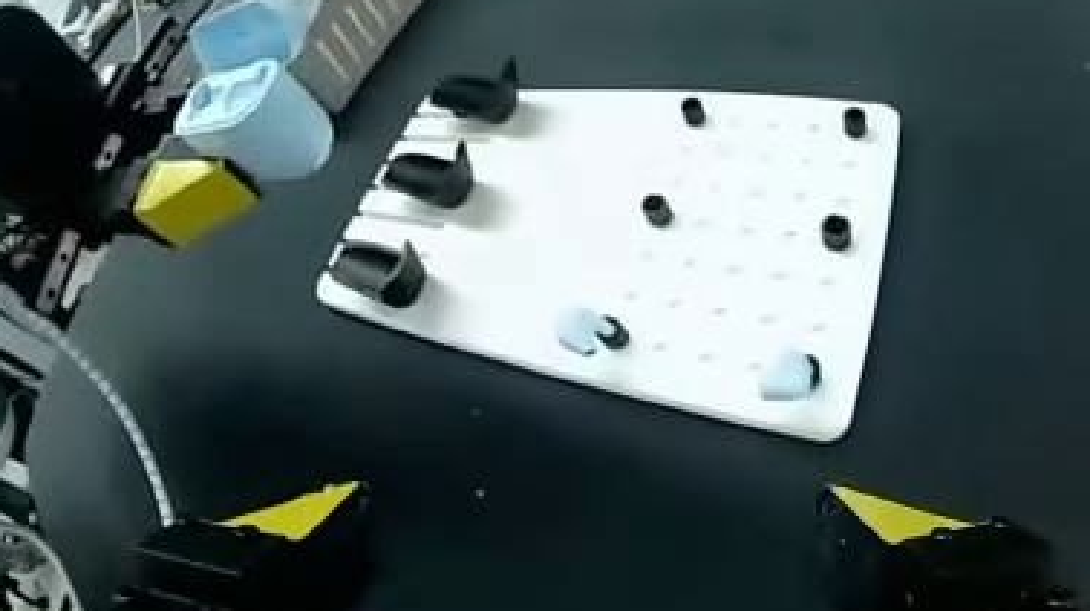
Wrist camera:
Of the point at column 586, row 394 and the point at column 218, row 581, the point at column 586, row 394 is lower.
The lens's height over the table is 23 centimeters.
